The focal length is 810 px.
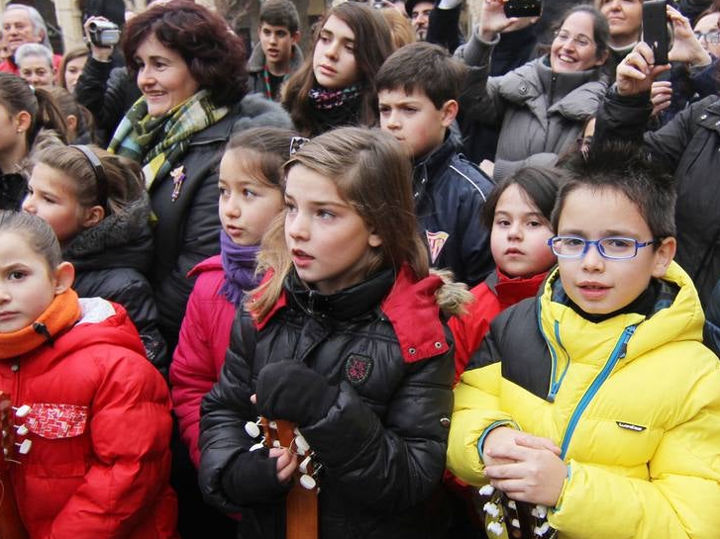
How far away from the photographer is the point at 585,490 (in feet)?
5.49

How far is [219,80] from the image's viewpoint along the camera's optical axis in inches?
127

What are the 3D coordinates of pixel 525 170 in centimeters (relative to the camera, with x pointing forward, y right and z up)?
(256, 52, 31)

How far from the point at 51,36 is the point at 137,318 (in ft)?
29.3

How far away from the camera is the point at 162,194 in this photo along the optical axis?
305cm

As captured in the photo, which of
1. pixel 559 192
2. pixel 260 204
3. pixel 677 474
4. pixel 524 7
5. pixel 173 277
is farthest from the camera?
pixel 524 7

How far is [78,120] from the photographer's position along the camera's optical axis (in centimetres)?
487

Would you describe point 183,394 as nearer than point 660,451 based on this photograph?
No

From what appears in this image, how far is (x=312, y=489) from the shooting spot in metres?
1.82

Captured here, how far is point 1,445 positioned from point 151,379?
42cm

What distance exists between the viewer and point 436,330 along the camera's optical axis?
6.37ft

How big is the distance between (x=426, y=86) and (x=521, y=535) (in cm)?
164

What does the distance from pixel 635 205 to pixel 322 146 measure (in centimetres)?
76

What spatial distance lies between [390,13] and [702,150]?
7.18ft

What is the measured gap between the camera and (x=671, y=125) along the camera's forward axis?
114 inches

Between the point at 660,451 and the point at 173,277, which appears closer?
the point at 660,451

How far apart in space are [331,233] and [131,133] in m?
1.71

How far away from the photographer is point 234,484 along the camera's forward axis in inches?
73.9

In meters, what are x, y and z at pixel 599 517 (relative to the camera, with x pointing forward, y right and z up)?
(1.67, 0.50, -0.52)

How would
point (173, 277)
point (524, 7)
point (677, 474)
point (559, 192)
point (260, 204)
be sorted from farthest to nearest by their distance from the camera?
1. point (524, 7)
2. point (173, 277)
3. point (260, 204)
4. point (559, 192)
5. point (677, 474)

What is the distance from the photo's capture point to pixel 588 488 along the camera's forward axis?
1674 millimetres

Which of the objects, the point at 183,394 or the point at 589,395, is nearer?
the point at 589,395

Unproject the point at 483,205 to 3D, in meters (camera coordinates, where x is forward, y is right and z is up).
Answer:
(2.77, 0.42, 0.21)
